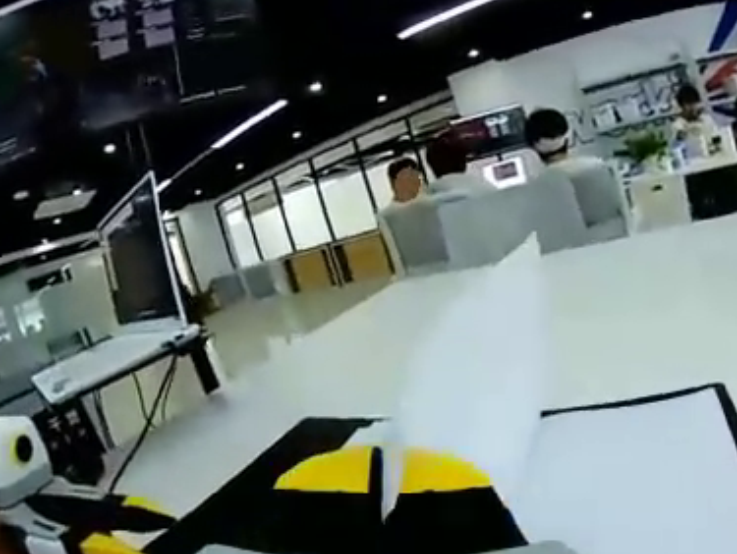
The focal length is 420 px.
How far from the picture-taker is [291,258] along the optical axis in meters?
5.10

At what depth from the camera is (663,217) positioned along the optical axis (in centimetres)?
206.4

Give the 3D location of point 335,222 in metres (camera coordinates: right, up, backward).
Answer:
(-0.410, 0.662, -5.039)

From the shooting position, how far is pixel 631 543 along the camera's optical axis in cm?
17.2

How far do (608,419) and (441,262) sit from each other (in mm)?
1096

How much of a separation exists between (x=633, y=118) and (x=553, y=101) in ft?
3.27

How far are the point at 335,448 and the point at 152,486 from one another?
24.5cm

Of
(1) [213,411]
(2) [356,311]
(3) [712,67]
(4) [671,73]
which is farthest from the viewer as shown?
(4) [671,73]

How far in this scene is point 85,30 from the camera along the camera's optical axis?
51.8cm

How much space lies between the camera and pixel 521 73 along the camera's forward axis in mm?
4354

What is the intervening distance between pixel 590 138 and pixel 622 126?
425 mm

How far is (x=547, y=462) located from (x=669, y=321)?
29.2 cm

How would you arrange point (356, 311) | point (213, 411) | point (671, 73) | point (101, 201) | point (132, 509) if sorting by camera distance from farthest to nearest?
point (101, 201)
point (671, 73)
point (356, 311)
point (213, 411)
point (132, 509)

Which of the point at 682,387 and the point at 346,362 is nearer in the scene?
the point at 682,387

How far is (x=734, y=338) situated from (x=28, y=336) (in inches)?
237.61

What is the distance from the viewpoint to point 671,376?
1.052ft

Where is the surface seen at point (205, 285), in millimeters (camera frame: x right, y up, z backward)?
(-2065, -118, -4967)

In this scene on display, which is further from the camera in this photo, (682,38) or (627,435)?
(682,38)

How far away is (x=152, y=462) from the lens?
19.10 inches

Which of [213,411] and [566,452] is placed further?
[213,411]

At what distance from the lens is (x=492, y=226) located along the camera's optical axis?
1.26m

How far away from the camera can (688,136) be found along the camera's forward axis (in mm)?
2311

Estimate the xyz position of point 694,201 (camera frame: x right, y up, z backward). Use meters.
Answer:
(2.344, 0.533, -2.267)
